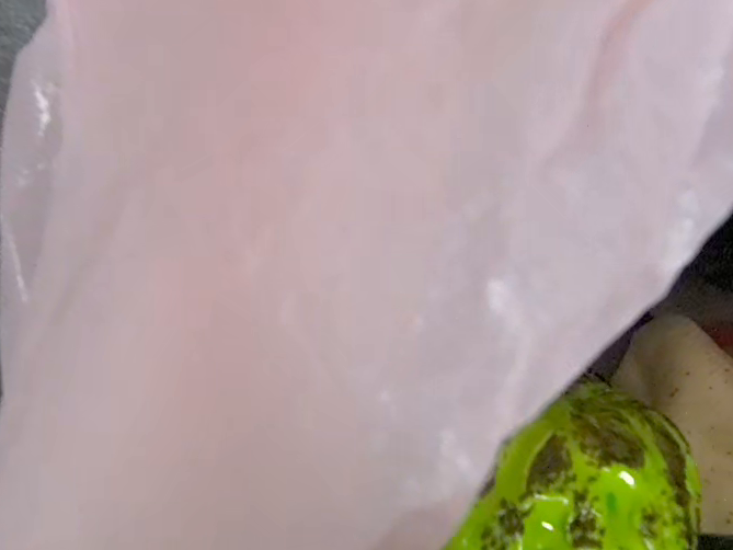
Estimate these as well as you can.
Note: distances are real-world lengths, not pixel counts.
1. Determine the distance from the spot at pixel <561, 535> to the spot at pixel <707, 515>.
~4.4 centimeters
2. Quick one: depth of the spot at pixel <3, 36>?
It's roughly 15.3 centimeters from the lens.
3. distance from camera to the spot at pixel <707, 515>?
12.6 centimeters or so.
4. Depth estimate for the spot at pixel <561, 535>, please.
The spot at pixel <561, 535> sits about 9.9 centimeters away.
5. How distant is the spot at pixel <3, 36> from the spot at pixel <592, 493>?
It's about 13.8 centimeters.
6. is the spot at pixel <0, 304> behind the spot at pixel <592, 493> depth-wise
Yes.
